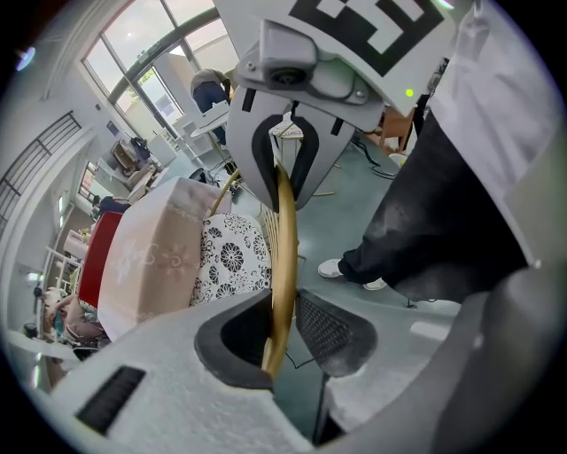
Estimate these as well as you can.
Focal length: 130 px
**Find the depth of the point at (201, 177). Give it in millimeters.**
1412 millimeters.

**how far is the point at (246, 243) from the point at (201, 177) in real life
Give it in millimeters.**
1471 millimeters.

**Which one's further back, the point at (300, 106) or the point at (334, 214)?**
The point at (334, 214).

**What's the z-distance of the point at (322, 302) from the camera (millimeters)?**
80 millimeters.

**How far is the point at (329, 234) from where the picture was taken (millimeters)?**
862 millimeters.

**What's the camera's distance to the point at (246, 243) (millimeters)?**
402 millimeters.

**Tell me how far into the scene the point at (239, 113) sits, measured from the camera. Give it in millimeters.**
75 millimeters.

